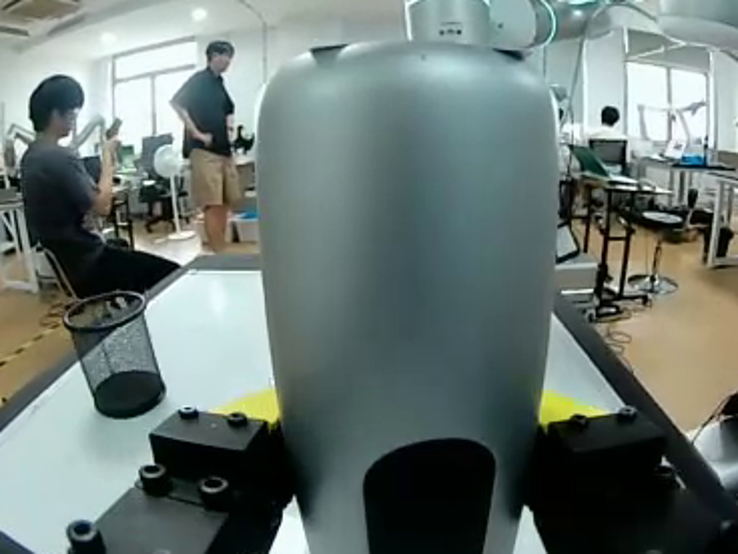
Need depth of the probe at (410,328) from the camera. approx. 68 millimeters
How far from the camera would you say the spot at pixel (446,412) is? approx. 71 millimeters
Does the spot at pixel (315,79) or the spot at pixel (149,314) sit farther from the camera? the spot at pixel (149,314)
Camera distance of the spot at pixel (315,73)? approx. 63 millimeters
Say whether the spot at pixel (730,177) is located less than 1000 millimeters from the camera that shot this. no
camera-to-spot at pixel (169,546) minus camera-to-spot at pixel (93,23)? approx. -3228 millimeters
